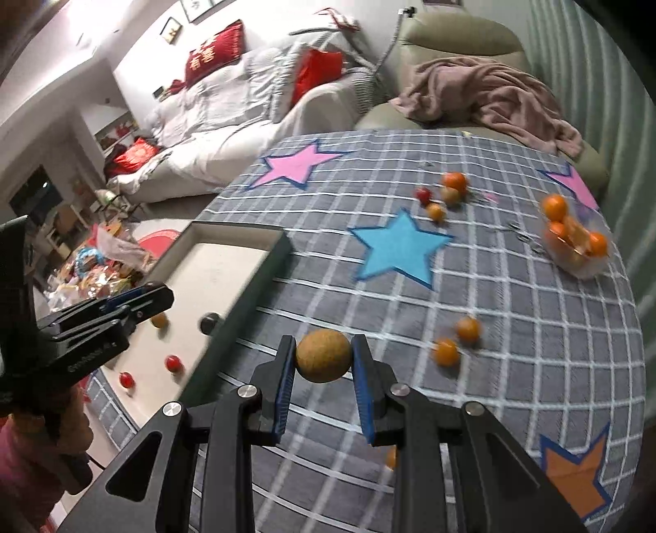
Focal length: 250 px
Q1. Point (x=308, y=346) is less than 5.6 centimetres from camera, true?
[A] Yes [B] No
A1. [B]

